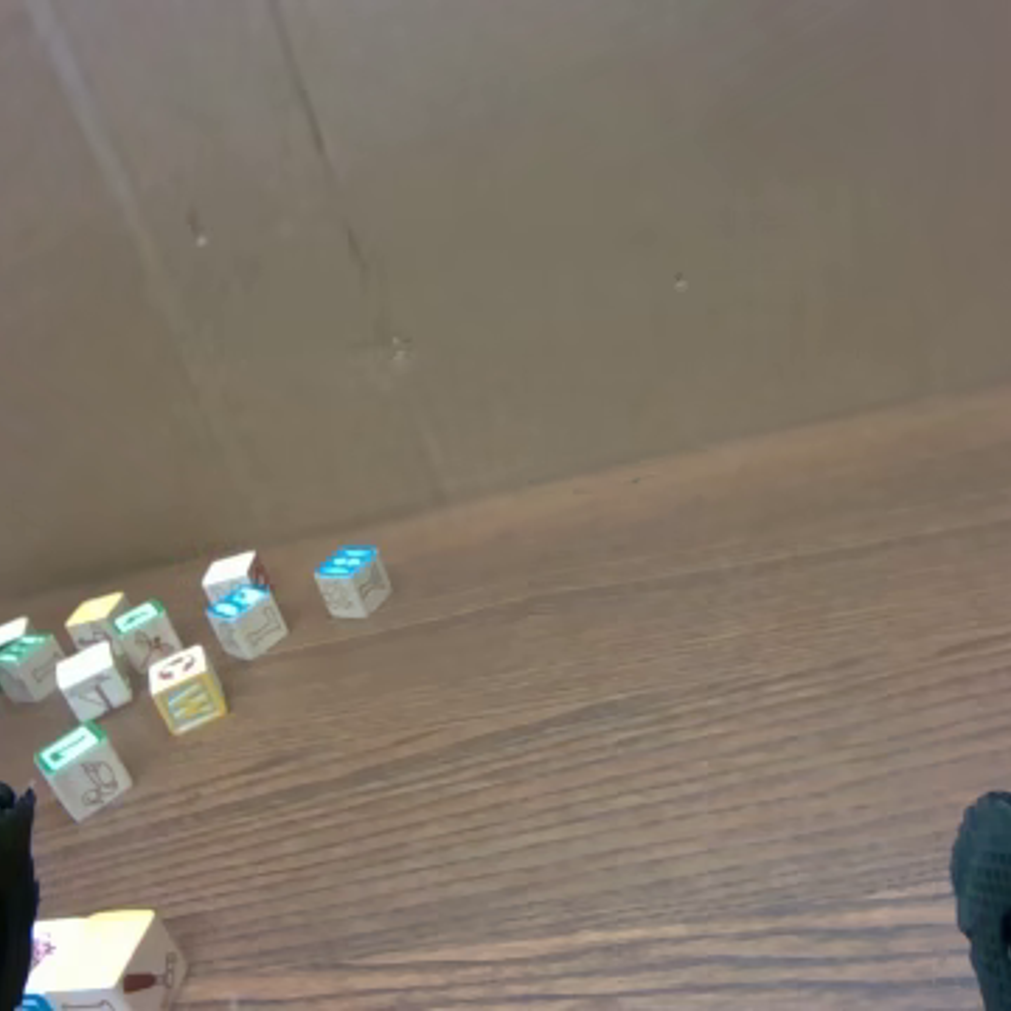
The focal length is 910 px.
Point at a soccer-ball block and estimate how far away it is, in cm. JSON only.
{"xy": [349, 577], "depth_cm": 52.6}
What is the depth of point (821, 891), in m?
0.292
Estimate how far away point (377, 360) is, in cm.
61.8
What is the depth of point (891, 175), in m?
0.535
